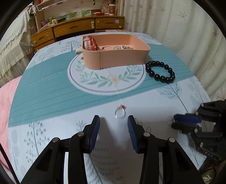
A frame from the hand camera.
**If I'm looking through this camera, how far away is the red stone seen at (120, 112)?
[1] 6 in [2] 10 in**
1

**If I'm looking through this camera, how far away is the wooden dresser seen at (76, 28)?
[1] 27 in [2] 14 in**
1

**If I'm looking through this camera, how far away is the pink jewelry box seen at (117, 52)?
[1] 12 in [2] 7 in**
2

